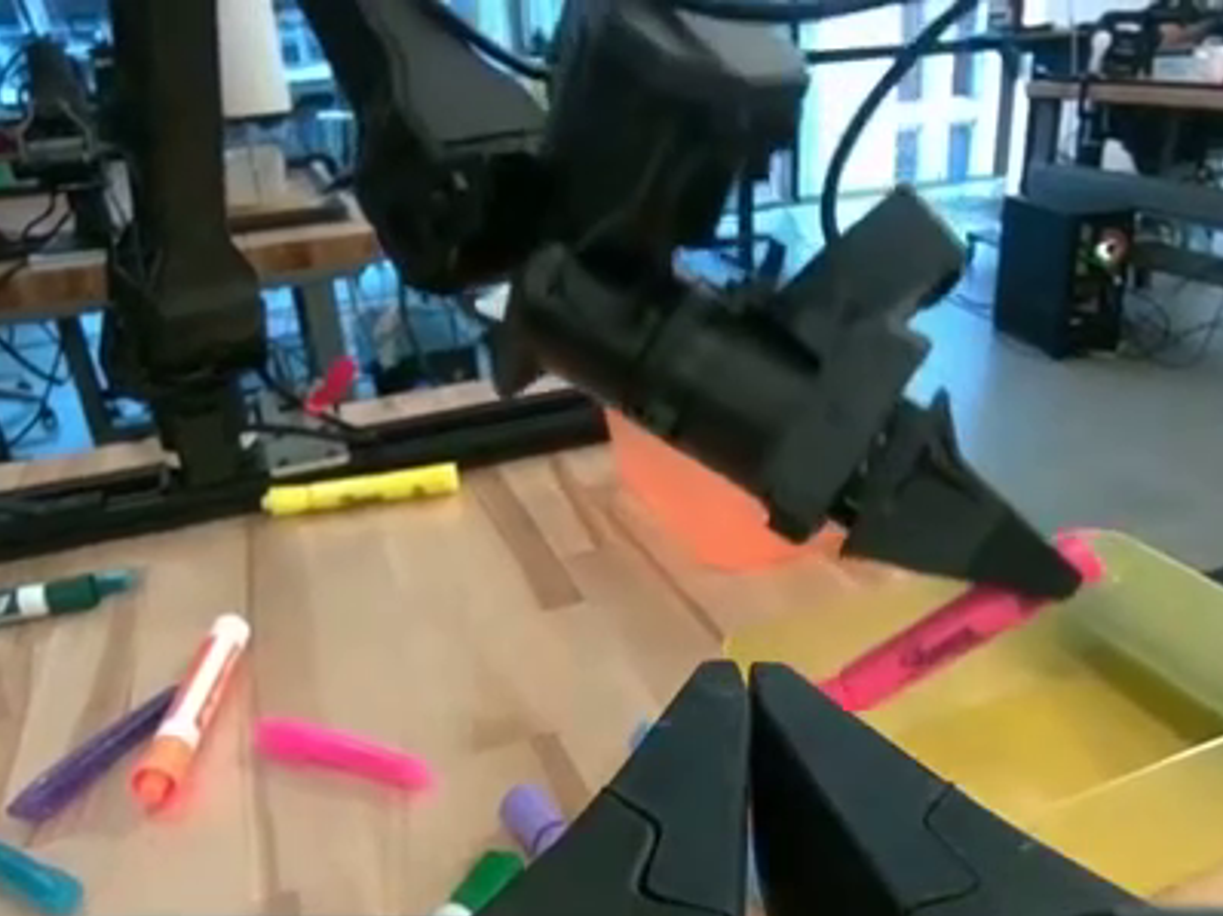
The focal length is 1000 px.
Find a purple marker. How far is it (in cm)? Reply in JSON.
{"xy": [75, 770], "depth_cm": 40.3}
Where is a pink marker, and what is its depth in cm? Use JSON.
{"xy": [292, 739], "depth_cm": 41.4}
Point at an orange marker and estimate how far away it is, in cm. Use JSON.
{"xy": [163, 767], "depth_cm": 39.2}
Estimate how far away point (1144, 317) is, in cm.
334.7
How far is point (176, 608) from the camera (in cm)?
53.3
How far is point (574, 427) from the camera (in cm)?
70.4
